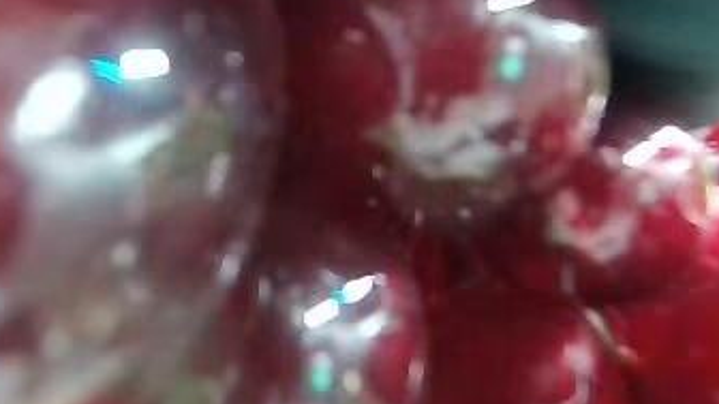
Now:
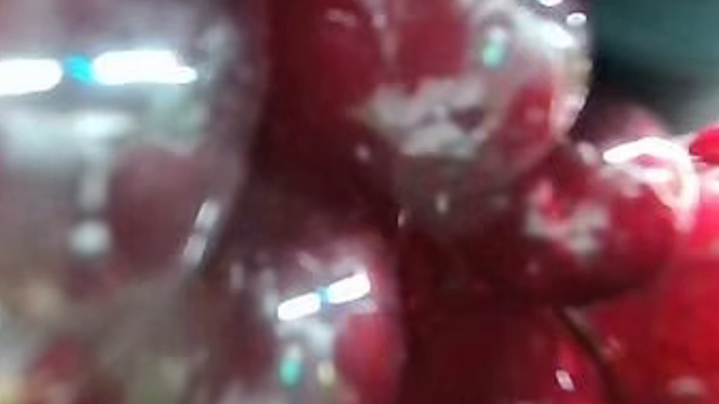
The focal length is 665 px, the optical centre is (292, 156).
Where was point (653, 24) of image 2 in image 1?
on the gripper
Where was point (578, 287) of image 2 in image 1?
on the gripper
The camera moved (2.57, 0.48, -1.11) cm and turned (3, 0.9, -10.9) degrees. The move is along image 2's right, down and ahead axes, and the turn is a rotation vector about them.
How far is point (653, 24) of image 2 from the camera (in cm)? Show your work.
Same point in image 1: it moves with the camera, so can't triangulate
Depth ≈ 6.3 cm
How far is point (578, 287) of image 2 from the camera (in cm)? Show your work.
Same point in image 1: it moves with the camera, so can't triangulate
Depth ≈ 6.5 cm
